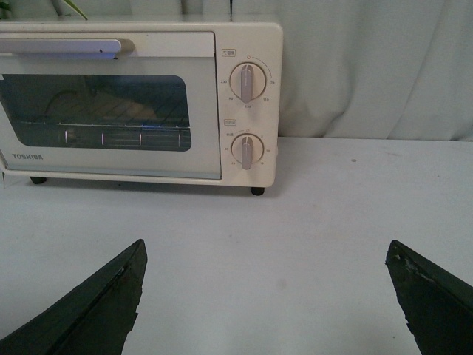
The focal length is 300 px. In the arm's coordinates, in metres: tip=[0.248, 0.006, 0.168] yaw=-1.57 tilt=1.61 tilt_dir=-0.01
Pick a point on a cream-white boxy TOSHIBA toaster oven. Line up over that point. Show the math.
Cream-white boxy TOSHIBA toaster oven: at (147, 158)
Going straight down, the gripper lands: below the picture
Error right in the picture: about -0.118 m
Error up in the picture: about 0.249 m
Picture right, in the arm's axes = (cos(yaw), sin(yaw)) = (cos(-1.57), sin(-1.57)) = (0.001, -1.000)
Picture up, in the arm's axes = (-sin(yaw), cos(yaw)) = (1.000, 0.001)
Move = error right * picture right + error up * picture up = -0.118 * (0.001, -1.000) + 0.249 * (1.000, 0.001) = (0.249, 0.118) m
Goal = tip + move = (0.248, 0.006) + (0.249, 0.118) = (0.497, 0.124) m
Distance to move = sqrt(0.249^2 + 0.118^2) = 0.276 m
Lined up before moving (within 0.02 m)? 0.276 >= 0.02, so no
